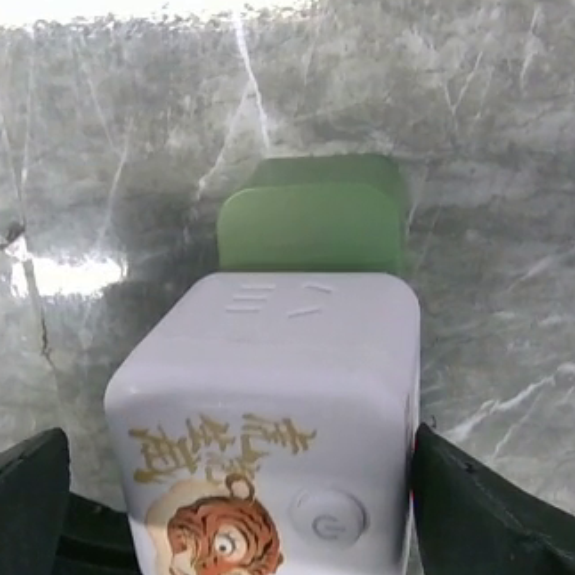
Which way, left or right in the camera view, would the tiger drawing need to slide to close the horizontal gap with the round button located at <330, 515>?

Right

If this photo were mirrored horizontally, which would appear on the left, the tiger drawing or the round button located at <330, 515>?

The round button

